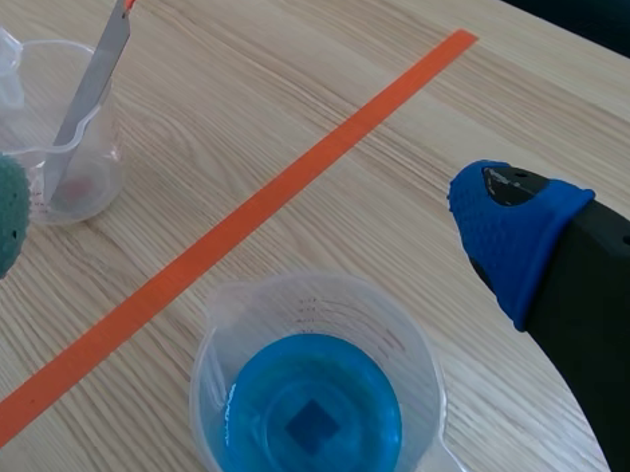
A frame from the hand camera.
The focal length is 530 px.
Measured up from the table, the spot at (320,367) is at 0.033m.
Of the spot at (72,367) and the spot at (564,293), the spot at (72,367) is lower.
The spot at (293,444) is 0.022m above the table.
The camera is 0.294m above the table.
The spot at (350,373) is 0.033m above the table.
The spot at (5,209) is 0.210m above the table.
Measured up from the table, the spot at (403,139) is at 0.000m.
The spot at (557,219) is 0.223m above the table.
